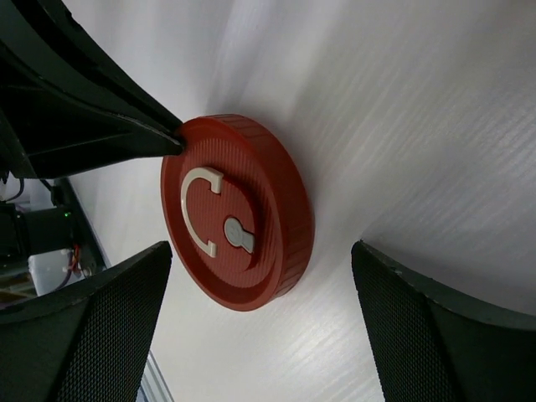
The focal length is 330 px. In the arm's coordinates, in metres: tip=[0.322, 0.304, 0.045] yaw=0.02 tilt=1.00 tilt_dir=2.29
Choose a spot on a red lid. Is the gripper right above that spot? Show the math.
Red lid: at (239, 213)
Spot straight below the gripper: (274, 244)
Offset right in the image: about -0.025 m
Offset up in the image: about 0.010 m
Image right, in the arm's axes = (cos(yaw), sin(yaw)) = (cos(0.02), sin(0.02)) = (1.000, 0.020)
Image up, in the arm's axes = (-sin(yaw), cos(yaw)) = (-0.020, 1.000)
Move = offset right * image right + offset up * image up = -0.025 * (1.000, 0.020) + 0.010 * (-0.020, 1.000) = (-0.025, 0.009) m
Target = tip + move = (0.322, 0.304) + (-0.025, 0.009) = (0.297, 0.313) m
Distance to move = sqrt((-0.025)^2 + 0.009^2) = 0.027 m
Lined up (within 0.02 m)? 0.027 >= 0.02, so no
